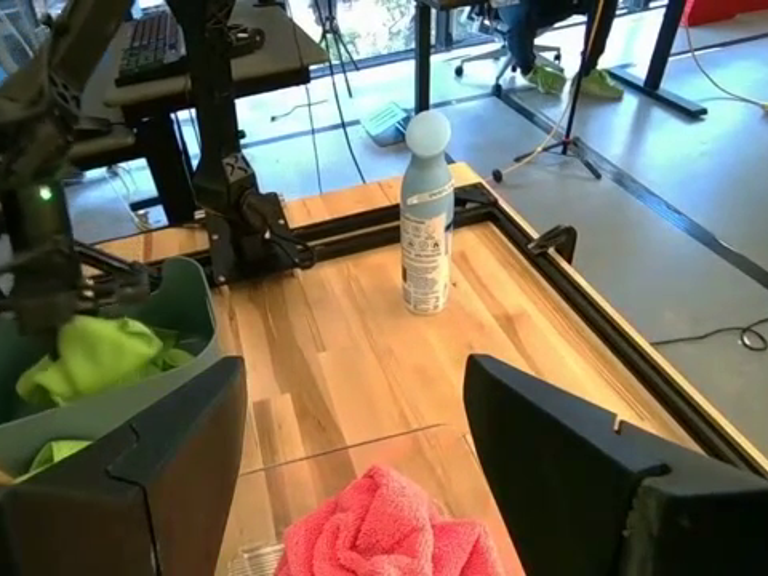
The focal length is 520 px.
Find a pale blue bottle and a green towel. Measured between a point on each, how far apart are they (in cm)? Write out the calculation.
Pale blue bottle: at (426, 191), depth ≈ 55.1 cm
Green towel: at (114, 352), depth ≈ 51.3 cm
Gap across the image ≈ 35.8 cm
Depth gap = 55.1 - 51.3 = 3.8 cm
Straight-line distance = √(gap across the image² + depth gap²) = √(35.8² + 3.8²) = 36.0 cm
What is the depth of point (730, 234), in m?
2.02
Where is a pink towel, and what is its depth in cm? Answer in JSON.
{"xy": [376, 533], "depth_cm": 38.2}
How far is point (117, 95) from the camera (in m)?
1.02
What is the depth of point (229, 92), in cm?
62.3
